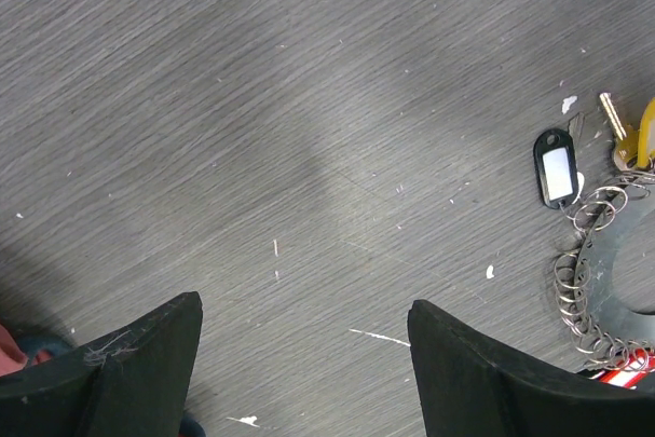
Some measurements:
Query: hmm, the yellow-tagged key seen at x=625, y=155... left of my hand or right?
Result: The answer is right.
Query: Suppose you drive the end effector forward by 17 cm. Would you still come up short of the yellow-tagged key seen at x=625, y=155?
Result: no
